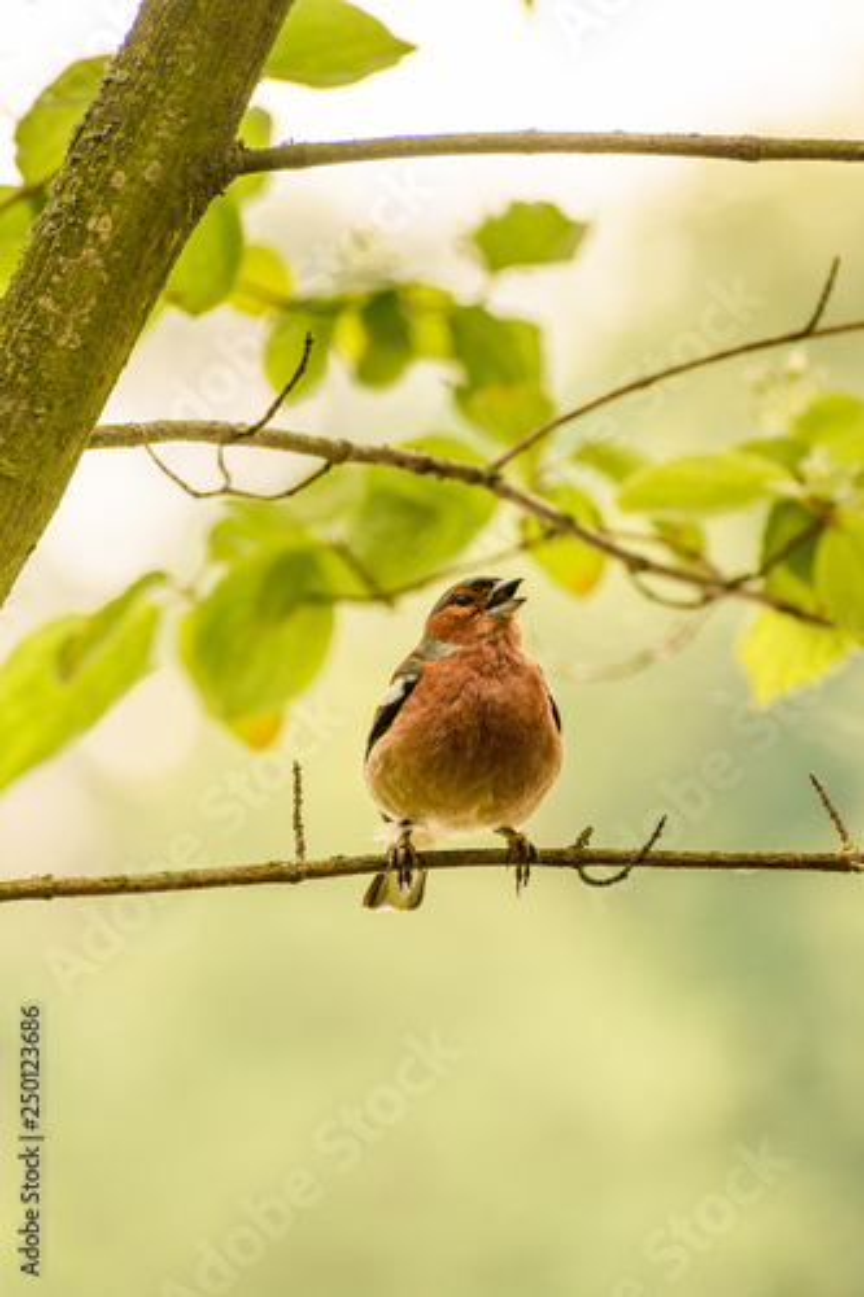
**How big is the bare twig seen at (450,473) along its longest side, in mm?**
255 mm

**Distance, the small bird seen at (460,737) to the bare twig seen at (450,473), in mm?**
117 mm

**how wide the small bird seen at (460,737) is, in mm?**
73 mm

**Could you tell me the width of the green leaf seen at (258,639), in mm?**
48 mm

